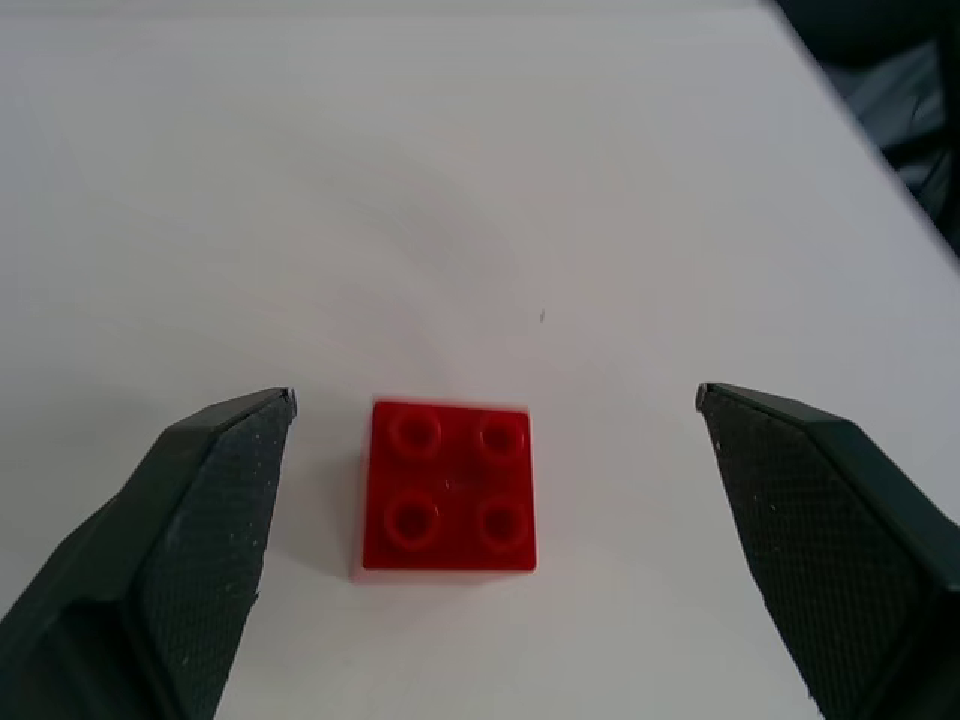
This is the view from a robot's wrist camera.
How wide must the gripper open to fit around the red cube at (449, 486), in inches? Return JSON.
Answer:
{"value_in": 1.3}
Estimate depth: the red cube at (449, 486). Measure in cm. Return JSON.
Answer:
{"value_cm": 11.2}
